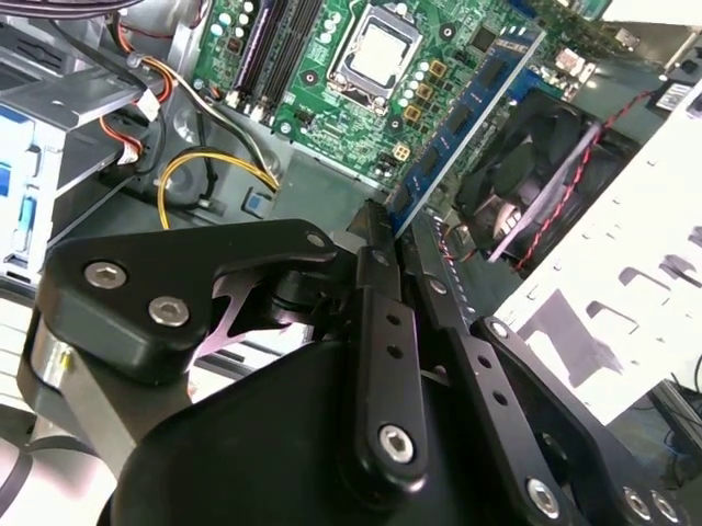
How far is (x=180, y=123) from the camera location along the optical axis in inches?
13.95

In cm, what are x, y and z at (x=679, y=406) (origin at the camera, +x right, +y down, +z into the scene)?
(117.6, 52.1, 153.1)

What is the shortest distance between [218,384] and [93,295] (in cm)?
22.3

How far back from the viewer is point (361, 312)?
0.298 feet

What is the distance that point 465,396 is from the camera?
0.083m

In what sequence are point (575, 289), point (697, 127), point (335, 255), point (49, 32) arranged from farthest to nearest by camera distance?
1. point (575, 289)
2. point (49, 32)
3. point (697, 127)
4. point (335, 255)

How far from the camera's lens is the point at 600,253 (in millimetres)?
417

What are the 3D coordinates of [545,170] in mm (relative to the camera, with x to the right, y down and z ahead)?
(110, -51, 243)

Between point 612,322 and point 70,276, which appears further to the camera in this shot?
point 612,322

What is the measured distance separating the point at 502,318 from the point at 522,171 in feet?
0.287

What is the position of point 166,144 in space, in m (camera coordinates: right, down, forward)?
(-0.154, -0.098, 0.362)

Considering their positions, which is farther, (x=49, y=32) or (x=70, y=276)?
(x=49, y=32)

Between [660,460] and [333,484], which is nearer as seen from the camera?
[333,484]

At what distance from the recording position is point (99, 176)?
0.996 ft

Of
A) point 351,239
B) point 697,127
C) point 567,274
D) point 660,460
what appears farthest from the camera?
point 660,460

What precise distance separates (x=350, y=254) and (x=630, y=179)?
0.526 feet

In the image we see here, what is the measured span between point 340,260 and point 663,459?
2543 millimetres

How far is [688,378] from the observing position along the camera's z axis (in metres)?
1.546

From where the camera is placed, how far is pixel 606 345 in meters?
0.482

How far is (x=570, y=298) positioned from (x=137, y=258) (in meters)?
0.455

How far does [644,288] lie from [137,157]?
474 millimetres

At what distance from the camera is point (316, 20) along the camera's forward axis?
1.008 feet

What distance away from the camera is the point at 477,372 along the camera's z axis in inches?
3.41
